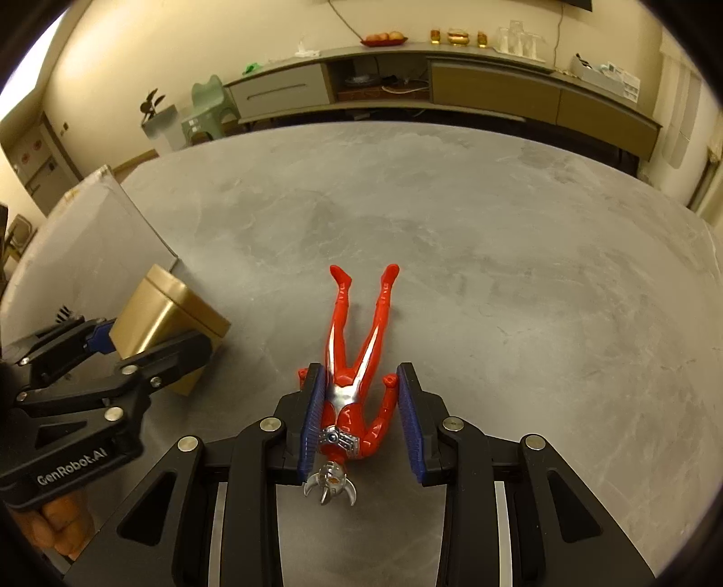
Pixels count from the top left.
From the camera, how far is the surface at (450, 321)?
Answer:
15.3 cm.
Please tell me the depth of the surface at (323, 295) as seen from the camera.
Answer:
17.7 cm.
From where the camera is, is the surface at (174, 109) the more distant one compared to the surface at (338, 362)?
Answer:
Yes.
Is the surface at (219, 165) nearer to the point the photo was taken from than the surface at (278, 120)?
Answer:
Yes.
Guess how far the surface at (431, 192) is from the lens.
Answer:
21.6 cm.
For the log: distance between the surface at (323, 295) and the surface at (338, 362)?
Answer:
6.1 cm.
